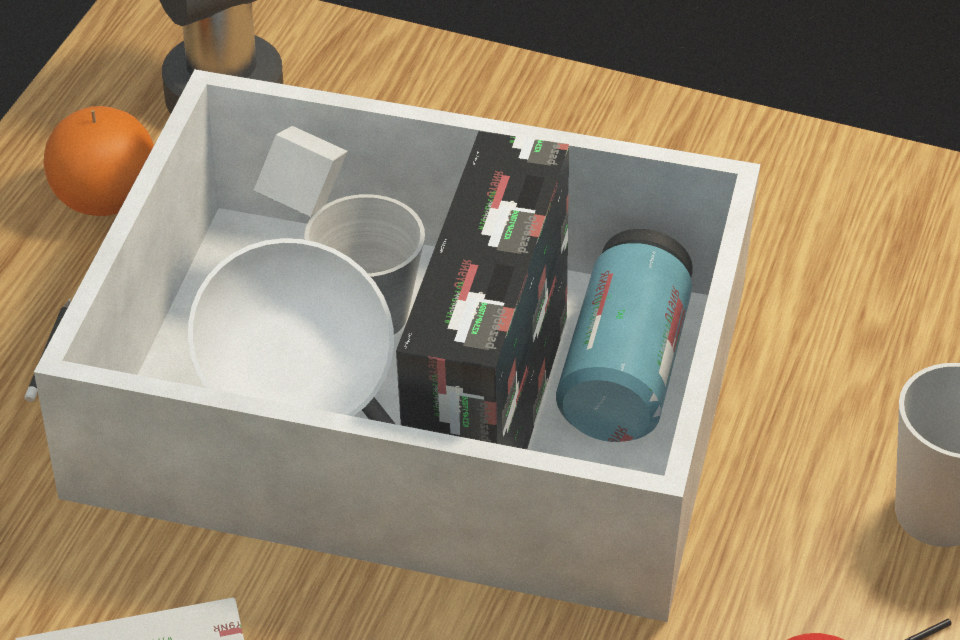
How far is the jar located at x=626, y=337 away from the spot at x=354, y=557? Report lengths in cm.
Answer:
23 centimetres.
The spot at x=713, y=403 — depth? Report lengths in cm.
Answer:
143 centimetres.
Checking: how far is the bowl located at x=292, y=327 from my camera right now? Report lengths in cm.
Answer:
144 centimetres.
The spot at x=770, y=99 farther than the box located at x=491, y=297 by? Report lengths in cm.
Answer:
177 centimetres.
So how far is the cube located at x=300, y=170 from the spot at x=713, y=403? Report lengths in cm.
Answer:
31 centimetres.
